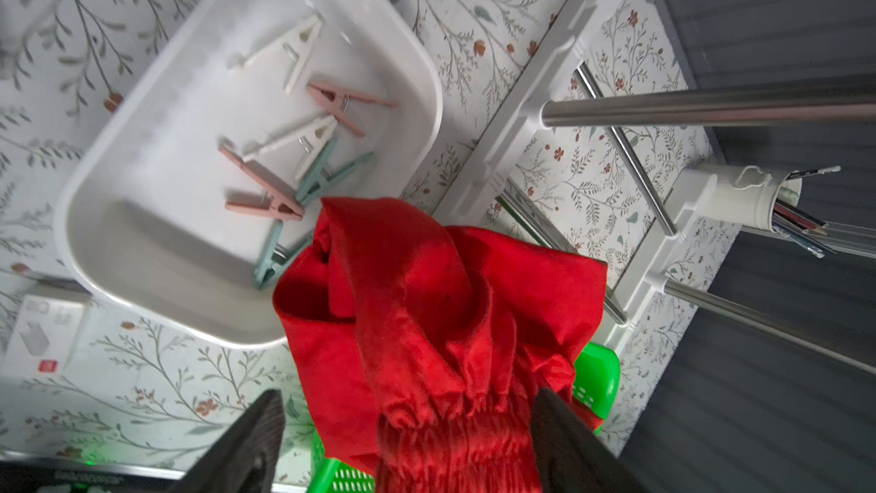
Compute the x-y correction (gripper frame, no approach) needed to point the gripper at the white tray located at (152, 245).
left: 18.5 cm, down: 3.7 cm
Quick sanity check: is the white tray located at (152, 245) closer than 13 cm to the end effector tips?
no
